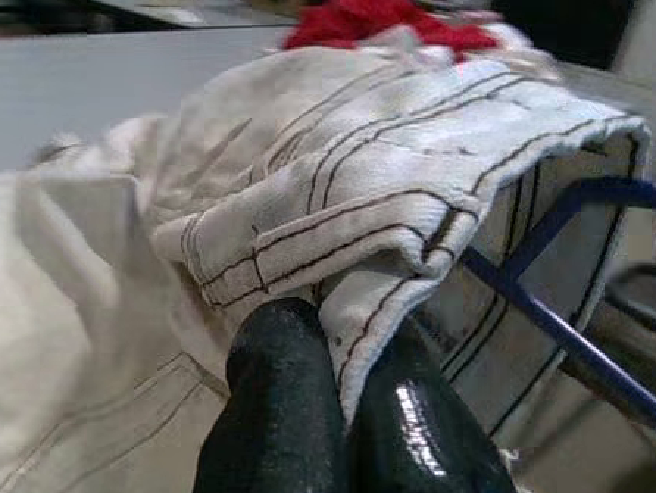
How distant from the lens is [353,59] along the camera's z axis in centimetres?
17.5

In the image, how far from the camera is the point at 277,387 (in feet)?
0.212

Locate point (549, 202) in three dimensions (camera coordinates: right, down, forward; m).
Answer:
(0.050, -0.010, 0.141)

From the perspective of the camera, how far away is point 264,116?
16.7cm

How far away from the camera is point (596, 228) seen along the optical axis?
14.7 cm

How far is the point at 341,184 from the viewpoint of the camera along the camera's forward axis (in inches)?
3.79

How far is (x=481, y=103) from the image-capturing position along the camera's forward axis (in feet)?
0.420

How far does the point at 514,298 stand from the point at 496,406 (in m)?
0.041

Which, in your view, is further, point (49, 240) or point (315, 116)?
point (49, 240)

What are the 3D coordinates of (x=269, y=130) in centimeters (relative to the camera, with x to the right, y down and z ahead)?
(-1.6, -3.0, 15.9)

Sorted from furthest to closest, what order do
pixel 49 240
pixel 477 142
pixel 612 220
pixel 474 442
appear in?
pixel 49 240
pixel 612 220
pixel 477 142
pixel 474 442

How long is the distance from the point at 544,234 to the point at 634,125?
0.028 metres

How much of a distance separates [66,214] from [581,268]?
0.218 metres

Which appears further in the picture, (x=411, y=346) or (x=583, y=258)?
(x=583, y=258)

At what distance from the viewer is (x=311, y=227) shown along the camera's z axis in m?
0.093

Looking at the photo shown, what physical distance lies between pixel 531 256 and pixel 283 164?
6.1 cm

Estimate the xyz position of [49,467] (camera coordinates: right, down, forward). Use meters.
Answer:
(-0.094, 0.074, 0.189)

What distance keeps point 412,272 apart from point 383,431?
23 mm

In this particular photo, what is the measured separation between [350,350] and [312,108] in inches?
3.77

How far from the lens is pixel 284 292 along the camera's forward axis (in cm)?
9.5

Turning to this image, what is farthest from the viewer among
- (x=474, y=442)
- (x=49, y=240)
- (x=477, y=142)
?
(x=49, y=240)

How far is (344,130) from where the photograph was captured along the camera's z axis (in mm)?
122

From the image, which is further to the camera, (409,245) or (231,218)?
(231,218)
